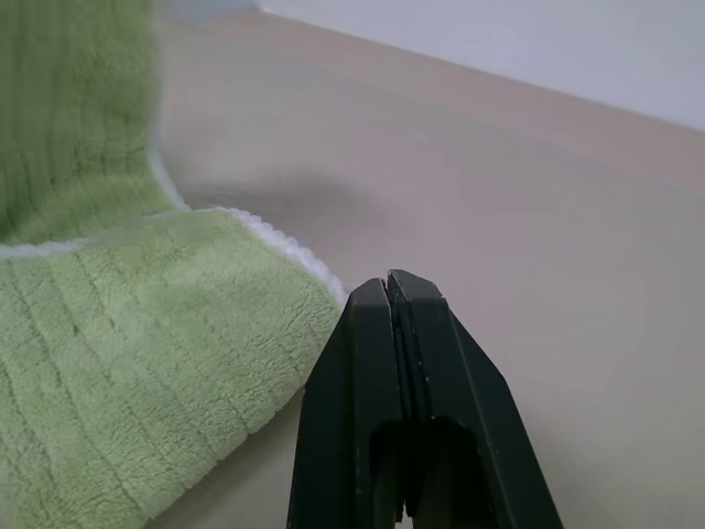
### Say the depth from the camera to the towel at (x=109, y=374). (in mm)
The depth is 110 millimeters.

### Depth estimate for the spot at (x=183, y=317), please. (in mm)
The camera is 121 millimeters from the spot at (x=183, y=317).

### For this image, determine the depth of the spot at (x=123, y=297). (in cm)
It's roughly 13 centimeters from the lens.

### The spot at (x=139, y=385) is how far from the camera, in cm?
Depth: 11 centimeters.

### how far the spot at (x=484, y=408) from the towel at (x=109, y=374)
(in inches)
About 4 inches apart.

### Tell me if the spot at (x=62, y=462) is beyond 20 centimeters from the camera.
No.

